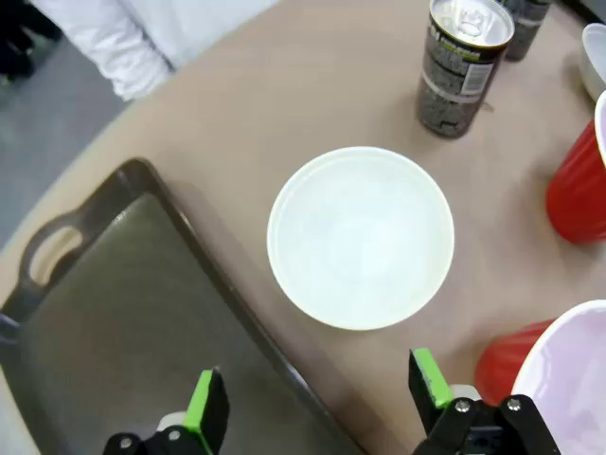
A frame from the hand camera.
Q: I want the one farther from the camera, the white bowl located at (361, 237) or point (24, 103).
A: point (24, 103)
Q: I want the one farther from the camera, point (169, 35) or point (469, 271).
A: point (169, 35)
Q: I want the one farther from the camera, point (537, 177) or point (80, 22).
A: point (80, 22)
